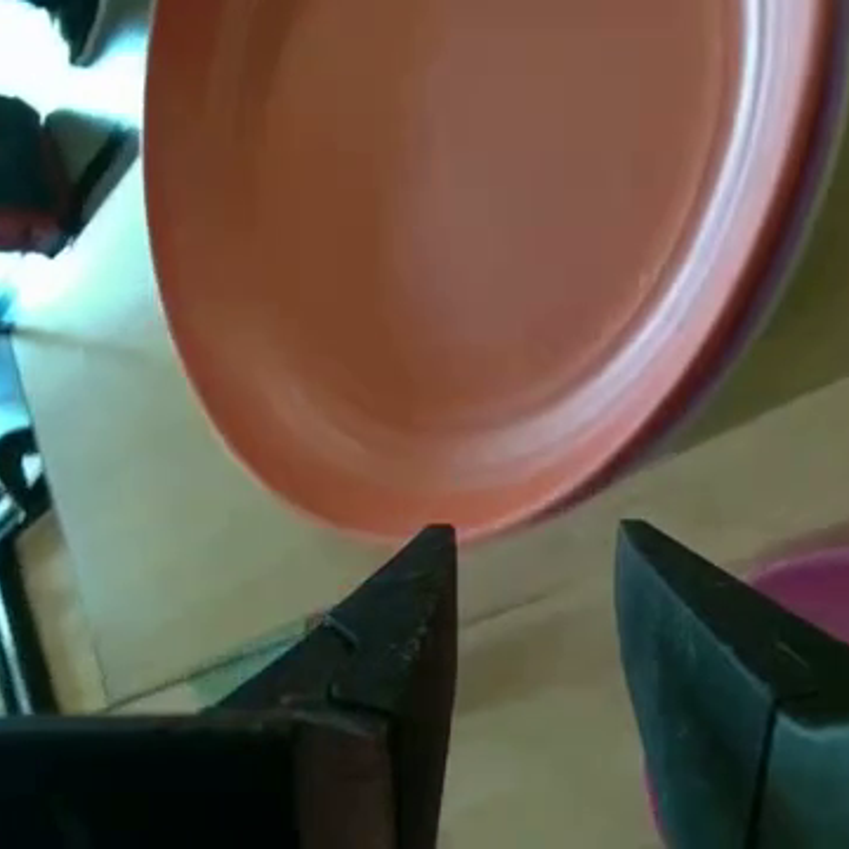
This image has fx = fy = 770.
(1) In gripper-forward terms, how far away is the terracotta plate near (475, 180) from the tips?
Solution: Around 3.7 inches to go.
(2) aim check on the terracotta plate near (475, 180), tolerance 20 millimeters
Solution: No.
